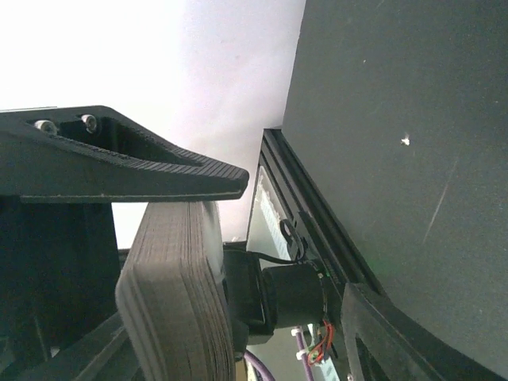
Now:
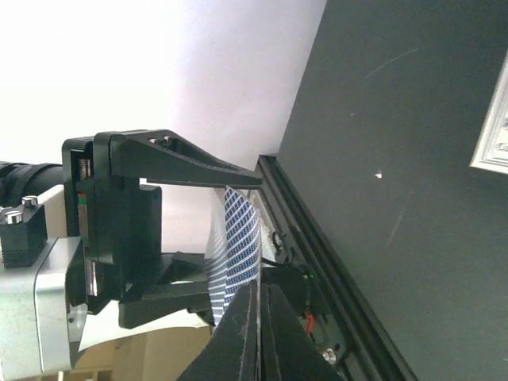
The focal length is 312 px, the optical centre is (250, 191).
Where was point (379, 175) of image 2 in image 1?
[407, 141]
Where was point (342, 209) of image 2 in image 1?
[360, 190]
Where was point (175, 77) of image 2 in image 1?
[152, 48]
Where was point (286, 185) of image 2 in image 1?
[295, 162]
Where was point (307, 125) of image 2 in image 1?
[311, 86]
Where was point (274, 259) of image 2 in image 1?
[286, 254]
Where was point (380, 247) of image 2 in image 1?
[414, 241]
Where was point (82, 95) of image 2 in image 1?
[51, 83]
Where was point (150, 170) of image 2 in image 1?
moved
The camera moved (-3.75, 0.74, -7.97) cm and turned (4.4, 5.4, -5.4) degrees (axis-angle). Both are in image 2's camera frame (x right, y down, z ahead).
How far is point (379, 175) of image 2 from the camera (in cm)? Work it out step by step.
Match in image 1: (407, 141)
Lens distortion: small
Corrected for the turn = (407, 141) rotated by (-4.4, -5.4, 5.4) degrees = (373, 180)
Parallax in x = 373 - 379 = -6 px, too small to triangulate
Depth by eye ≈ 31.2 cm
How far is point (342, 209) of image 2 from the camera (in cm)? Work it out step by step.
Match in image 1: (360, 190)
Lens distortion: small
Corrected for the turn = (360, 190) rotated by (-4.4, -5.4, 5.4) degrees = (327, 222)
Parallax in x = 327 - 342 = -15 px
Pixels from centre = 327 - 250 = 77 px
Depth = (focal length · move right - pixels from centre · move ahead) / parallax = (312 · (-3.75) - 77 · (-7.97)) / (-15) = (-1170 - (-613.69)) / (-15) = -556.31 / (-15) = 37.1 cm
